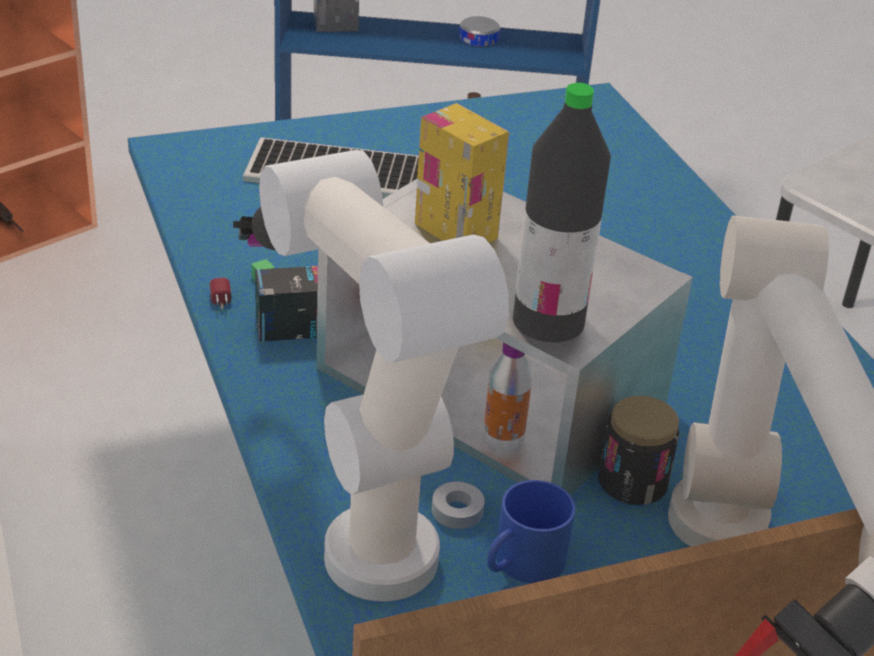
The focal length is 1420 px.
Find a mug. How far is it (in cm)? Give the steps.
Pixel: (531, 545)
Edges: (499, 522), (569, 541)
Size in pixels = √((569 − 499)² + (541 − 522)²) = 73 px
Actual size ≈ 8.4 cm
Distance from the camera = focal length × actual size ÷ size in pixels = 1420 × 8.4 ÷ 73 = 163.4 cm
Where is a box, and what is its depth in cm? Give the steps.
Pixel: (460, 174)
Edges: (418, 170), (503, 175)
Size in pixels = √((503 − 418)² + (175 − 170)²) = 85 px
Actual size ≈ 11.1 cm
Distance from the camera = focal length × actual size ÷ size in pixels = 1420 × 11.1 ÷ 85 = 185.4 cm
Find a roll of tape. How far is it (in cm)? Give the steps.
Pixel: (457, 514)
Edges: (432, 505), (483, 505)
Size in pixels = 483 − 432 = 51 px
Actual size ≈ 6.3 cm
Distance from the camera = focal length × actual size ÷ size in pixels = 1420 × 6.3 ÷ 51 = 175.4 cm
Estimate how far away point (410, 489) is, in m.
1.577
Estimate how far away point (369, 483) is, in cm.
152.6
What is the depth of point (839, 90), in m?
4.191
